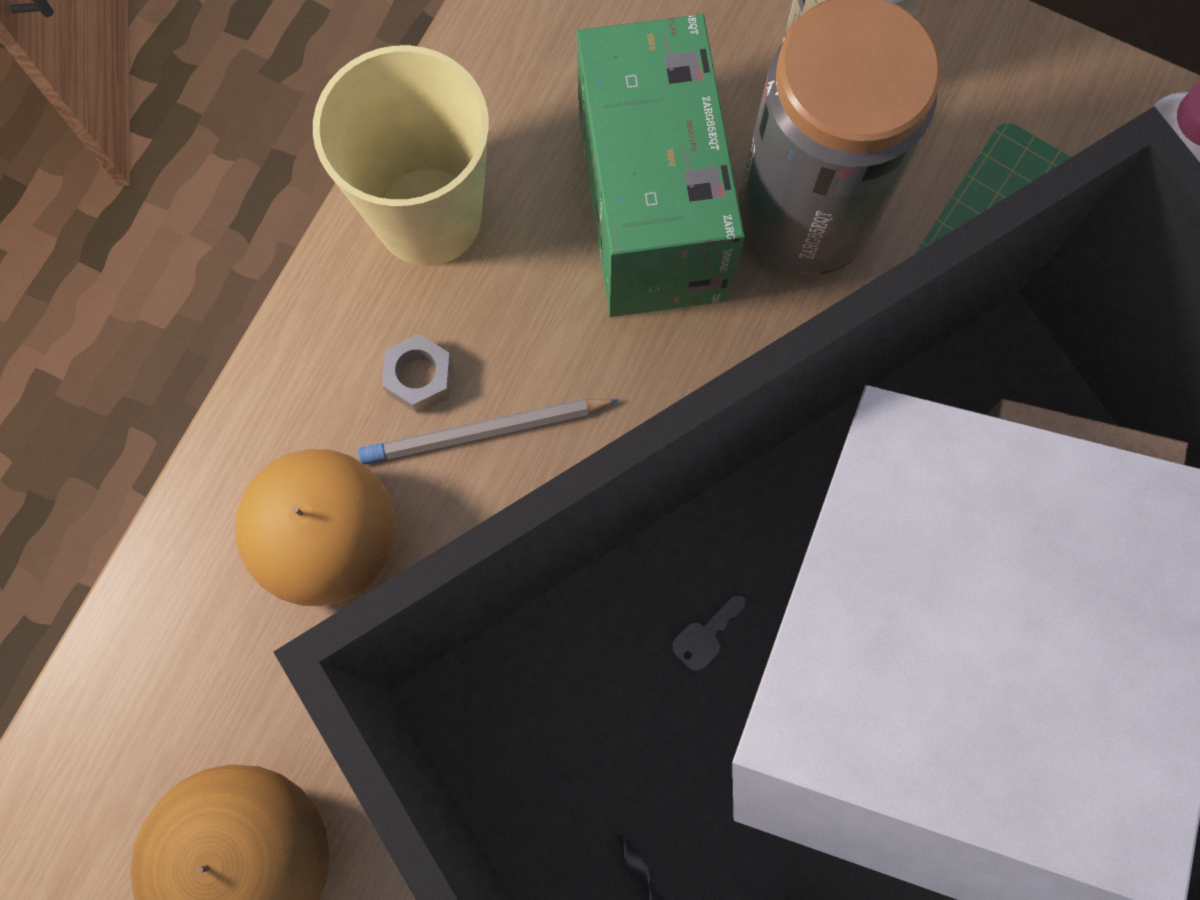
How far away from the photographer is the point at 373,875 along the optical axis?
0.623 m

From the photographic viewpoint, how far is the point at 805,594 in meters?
0.484

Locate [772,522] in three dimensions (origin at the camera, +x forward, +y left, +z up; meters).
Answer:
(0.659, -0.085, -0.036)

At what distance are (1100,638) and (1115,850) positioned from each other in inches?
2.93

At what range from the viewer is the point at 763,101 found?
1.923ft

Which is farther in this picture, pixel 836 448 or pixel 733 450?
pixel 836 448

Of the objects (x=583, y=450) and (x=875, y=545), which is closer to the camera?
(x=875, y=545)

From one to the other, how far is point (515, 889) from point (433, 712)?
90 millimetres

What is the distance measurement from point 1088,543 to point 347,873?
365 millimetres

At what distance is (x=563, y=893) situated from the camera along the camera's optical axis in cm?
61.8

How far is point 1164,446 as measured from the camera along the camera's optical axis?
22.61 inches

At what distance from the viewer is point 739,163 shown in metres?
0.709

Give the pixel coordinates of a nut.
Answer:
(407,355)

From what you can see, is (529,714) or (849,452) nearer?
(849,452)

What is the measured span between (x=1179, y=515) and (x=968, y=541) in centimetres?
7.7

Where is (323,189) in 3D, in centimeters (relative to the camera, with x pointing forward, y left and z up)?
(158.4, 32.8, 30.9)

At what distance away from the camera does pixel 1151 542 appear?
1.584 feet

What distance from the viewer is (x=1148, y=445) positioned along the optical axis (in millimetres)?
574

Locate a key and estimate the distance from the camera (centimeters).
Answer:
(705, 637), 64.2 centimeters
